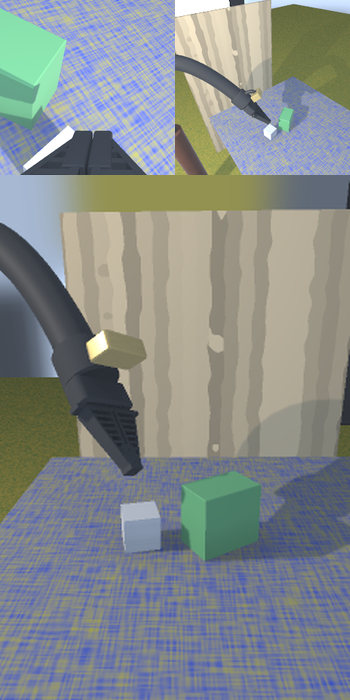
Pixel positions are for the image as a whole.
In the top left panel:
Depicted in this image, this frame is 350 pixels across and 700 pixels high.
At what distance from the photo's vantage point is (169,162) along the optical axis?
0.217 m

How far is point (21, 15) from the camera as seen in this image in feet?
0.894

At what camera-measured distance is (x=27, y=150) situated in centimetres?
19.7

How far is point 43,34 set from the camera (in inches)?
6.71

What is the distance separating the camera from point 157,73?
272 mm

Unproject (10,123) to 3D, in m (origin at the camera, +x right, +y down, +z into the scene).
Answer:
(-0.065, 0.031, 0.206)

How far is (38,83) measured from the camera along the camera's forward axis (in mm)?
154

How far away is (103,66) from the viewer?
0.853ft

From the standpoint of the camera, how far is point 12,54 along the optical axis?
15.6cm

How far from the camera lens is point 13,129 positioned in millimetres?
204
